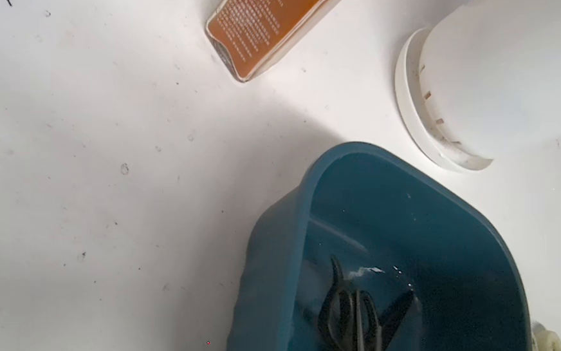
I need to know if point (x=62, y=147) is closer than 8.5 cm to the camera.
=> no
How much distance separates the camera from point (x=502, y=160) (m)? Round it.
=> 0.45 m
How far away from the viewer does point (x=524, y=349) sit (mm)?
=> 251 mm
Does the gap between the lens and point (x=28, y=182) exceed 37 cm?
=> no
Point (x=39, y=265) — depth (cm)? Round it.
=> 17 cm
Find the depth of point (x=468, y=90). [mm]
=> 335 mm
